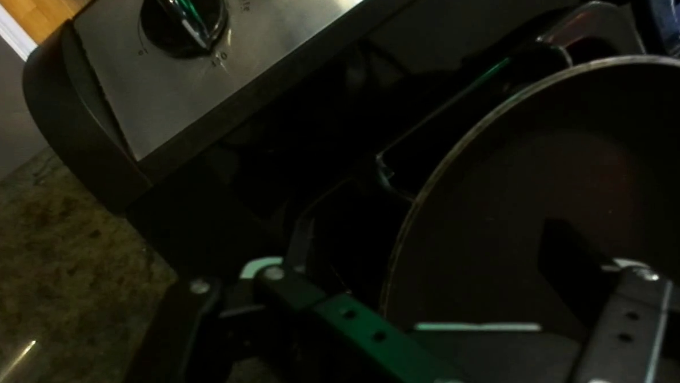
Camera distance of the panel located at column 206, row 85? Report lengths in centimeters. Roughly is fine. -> 22 centimeters, roughly.
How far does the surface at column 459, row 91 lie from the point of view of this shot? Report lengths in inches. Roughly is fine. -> Looks like 9 inches.
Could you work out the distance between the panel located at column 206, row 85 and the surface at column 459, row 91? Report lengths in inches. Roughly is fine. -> They're about 5 inches apart.
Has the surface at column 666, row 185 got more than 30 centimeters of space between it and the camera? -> no
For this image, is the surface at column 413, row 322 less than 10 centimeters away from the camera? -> no
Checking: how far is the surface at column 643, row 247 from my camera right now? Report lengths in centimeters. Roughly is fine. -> Its depth is about 21 centimeters.
